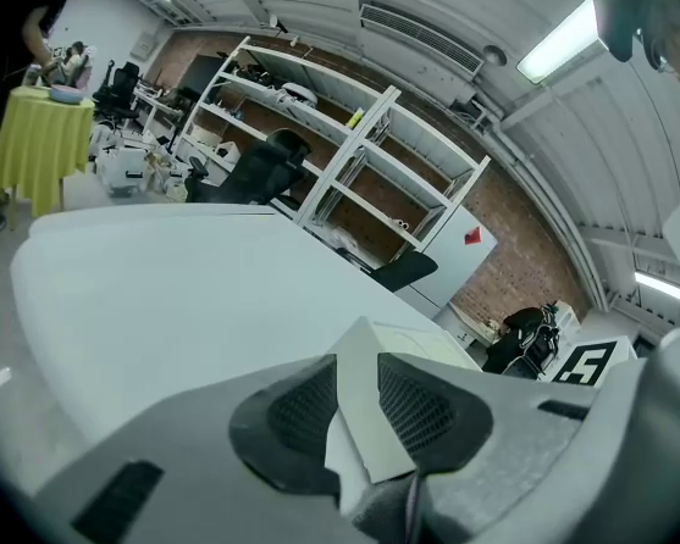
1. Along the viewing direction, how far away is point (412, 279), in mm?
968
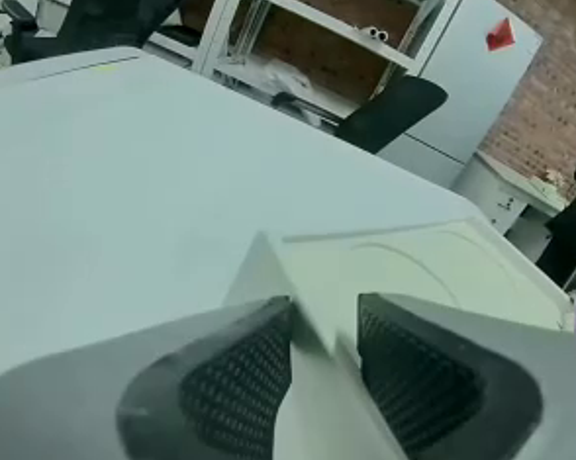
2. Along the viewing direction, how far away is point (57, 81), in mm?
301
